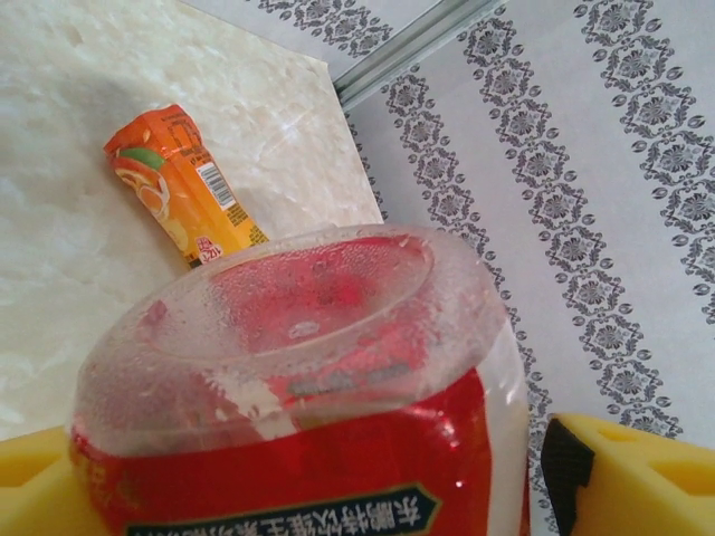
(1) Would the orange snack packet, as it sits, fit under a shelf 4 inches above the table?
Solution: Yep.
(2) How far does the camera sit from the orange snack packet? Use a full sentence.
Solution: From the lens, the orange snack packet is about 11.3 inches away.
